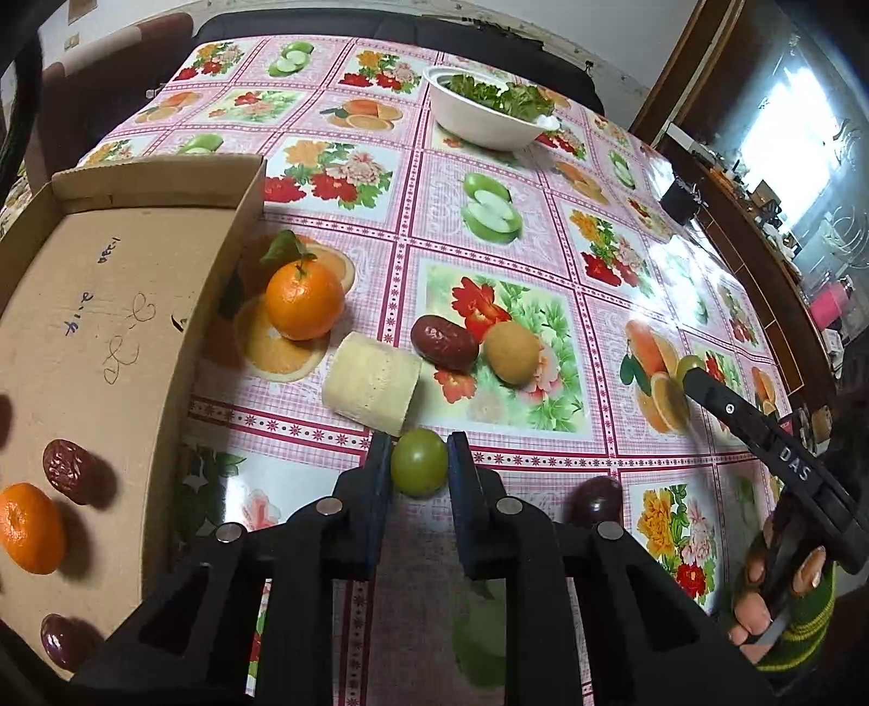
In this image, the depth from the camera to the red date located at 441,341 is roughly 14 cm.
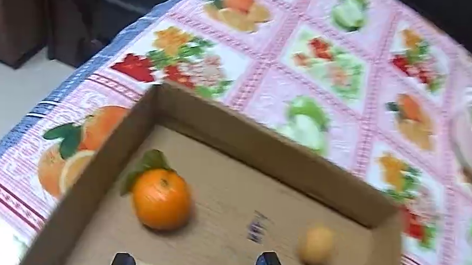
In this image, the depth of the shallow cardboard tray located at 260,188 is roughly 23 cm.
